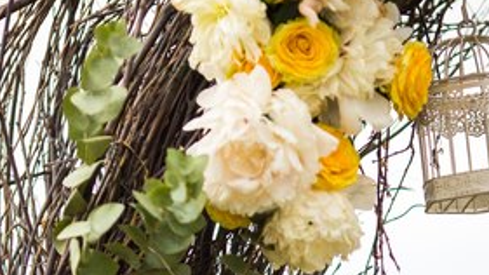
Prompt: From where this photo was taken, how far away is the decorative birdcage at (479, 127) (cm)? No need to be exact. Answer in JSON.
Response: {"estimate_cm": 190}

